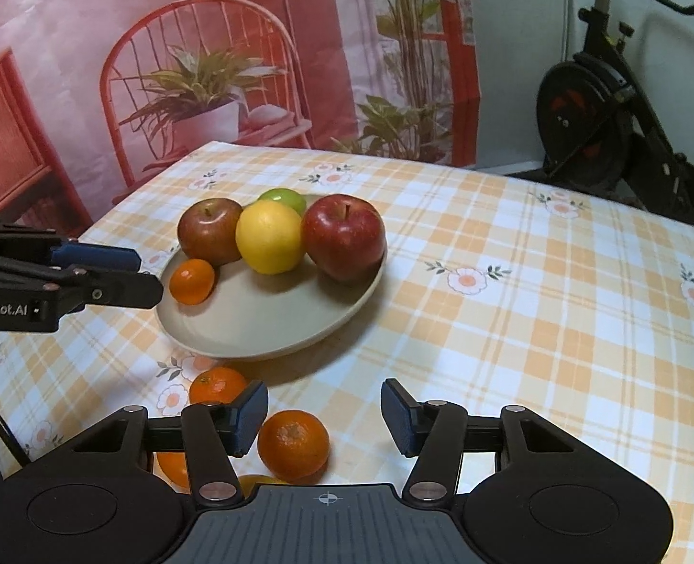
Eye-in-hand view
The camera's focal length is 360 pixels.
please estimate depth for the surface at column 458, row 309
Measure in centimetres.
Looks like 24.7 cm.

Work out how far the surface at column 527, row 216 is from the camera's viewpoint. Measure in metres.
Approximately 0.319 m.

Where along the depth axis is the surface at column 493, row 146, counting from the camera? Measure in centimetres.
Close to 130.9 cm.

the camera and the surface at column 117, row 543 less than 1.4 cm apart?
no

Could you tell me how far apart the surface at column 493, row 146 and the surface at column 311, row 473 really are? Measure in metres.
Somewhere around 1.461 m.

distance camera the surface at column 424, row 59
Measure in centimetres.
I'd say 74.1 cm.

